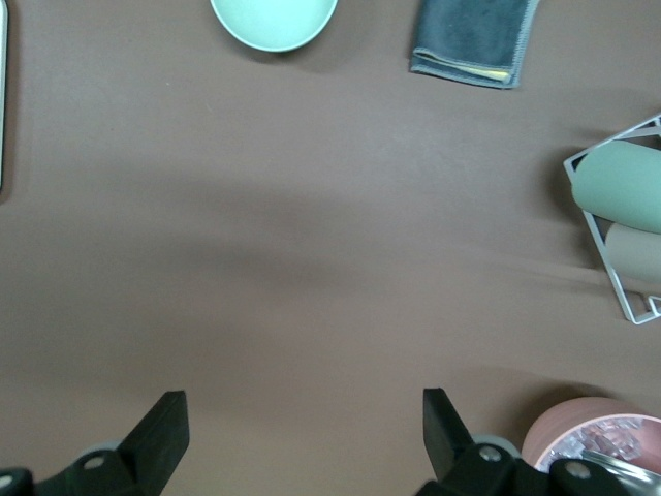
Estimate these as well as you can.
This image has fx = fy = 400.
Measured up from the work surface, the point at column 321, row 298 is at 0.0 cm.
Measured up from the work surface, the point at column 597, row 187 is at 8.4 cm.
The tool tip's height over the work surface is 34.6 cm.
